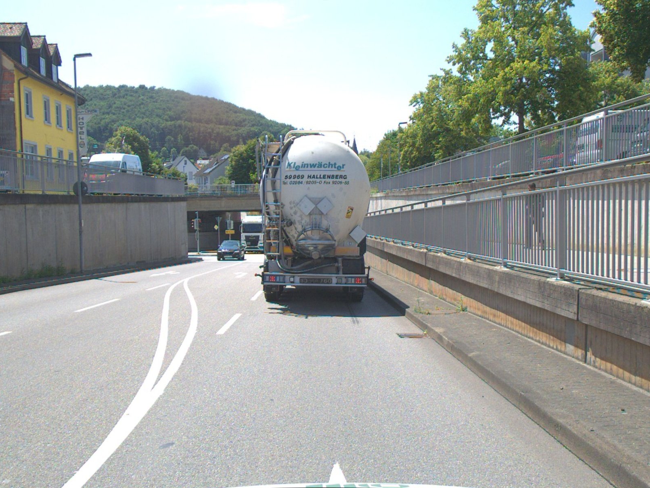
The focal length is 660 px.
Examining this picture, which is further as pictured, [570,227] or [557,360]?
[570,227]

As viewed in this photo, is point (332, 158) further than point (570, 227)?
Yes

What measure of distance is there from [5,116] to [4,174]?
2152 cm

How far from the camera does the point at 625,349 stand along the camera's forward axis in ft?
21.4

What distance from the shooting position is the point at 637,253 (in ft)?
21.0

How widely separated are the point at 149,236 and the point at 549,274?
106 feet

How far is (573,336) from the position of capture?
7820 mm

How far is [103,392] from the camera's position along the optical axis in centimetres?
658

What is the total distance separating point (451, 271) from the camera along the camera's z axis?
46.3 ft

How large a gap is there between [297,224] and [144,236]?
25.3 m

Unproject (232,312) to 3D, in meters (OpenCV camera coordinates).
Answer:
(-1.96, 1.38, 13.83)

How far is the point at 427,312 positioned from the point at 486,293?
1441 mm

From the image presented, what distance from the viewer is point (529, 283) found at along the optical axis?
9.01m

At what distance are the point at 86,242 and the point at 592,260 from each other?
24.1 metres

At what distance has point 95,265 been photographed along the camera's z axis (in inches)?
1133

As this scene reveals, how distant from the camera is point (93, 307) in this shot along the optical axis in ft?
48.4

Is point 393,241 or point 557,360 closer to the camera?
point 557,360

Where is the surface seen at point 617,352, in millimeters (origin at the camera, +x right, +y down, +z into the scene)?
(2978, 1051, 6691)

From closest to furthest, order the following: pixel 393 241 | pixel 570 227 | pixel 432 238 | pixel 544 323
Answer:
1. pixel 570 227
2. pixel 544 323
3. pixel 432 238
4. pixel 393 241

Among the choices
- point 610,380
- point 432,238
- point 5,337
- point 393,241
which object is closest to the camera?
point 610,380

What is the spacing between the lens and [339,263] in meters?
14.3

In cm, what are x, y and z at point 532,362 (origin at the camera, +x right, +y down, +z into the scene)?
(236, 129, 747)

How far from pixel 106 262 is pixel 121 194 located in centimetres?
430
